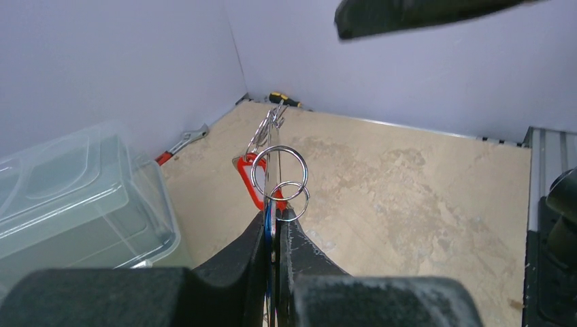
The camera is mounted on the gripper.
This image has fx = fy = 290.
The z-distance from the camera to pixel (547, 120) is 54.7 centimeters.
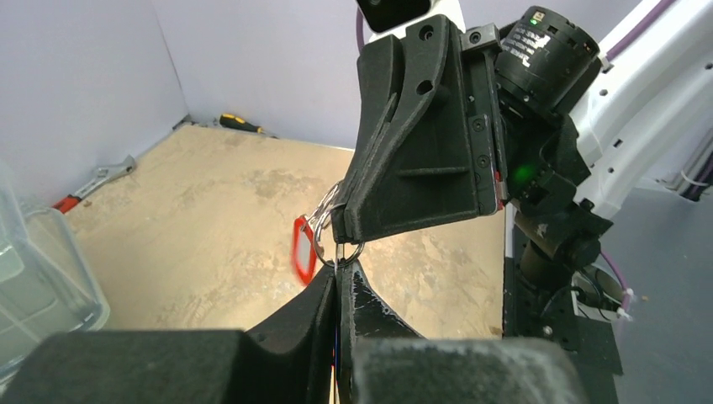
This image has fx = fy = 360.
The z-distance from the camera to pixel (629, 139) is 33.4 centimeters.
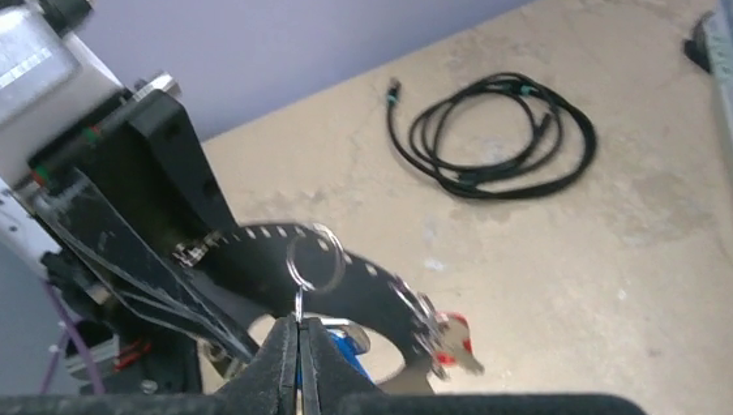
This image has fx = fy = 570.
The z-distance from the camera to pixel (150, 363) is 54.5 centimeters.
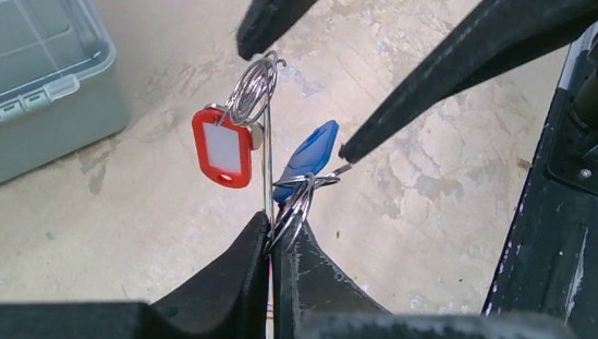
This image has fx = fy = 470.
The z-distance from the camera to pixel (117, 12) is 58.9 centimeters.
